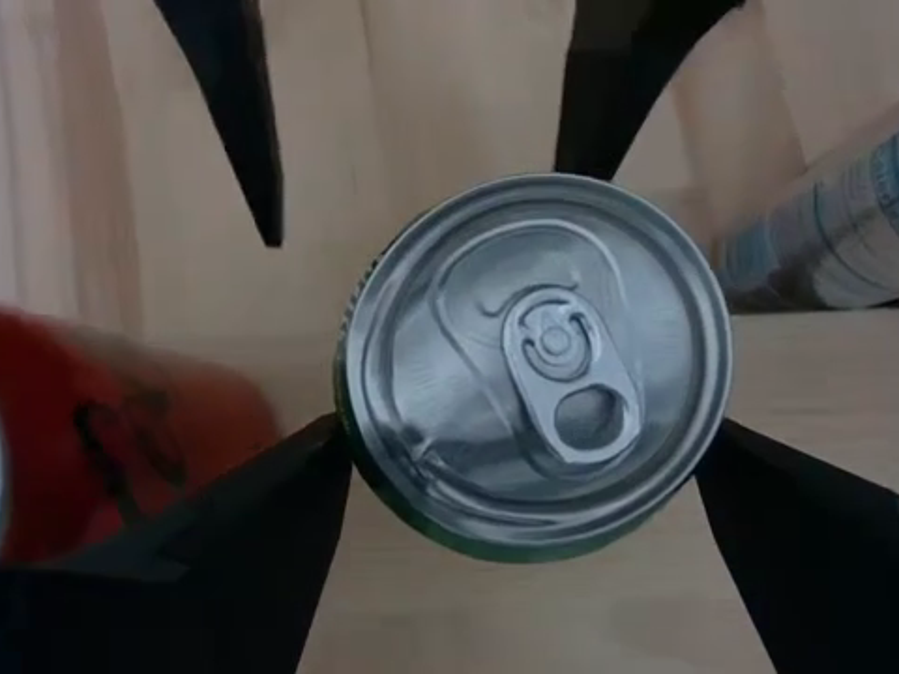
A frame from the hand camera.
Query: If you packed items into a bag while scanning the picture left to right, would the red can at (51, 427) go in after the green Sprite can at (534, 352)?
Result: no
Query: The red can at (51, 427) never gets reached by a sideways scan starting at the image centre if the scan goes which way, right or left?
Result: right
